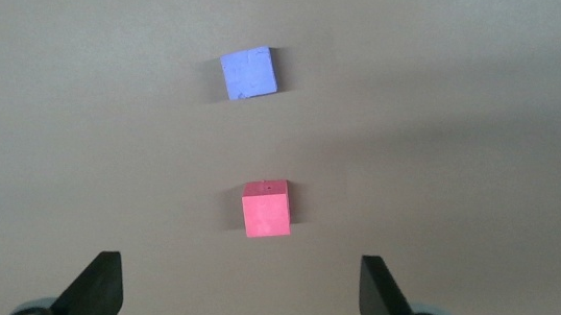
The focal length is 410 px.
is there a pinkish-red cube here Yes
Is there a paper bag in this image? No
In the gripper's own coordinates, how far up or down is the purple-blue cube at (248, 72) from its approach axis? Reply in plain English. Shift 0.098m up to line up.
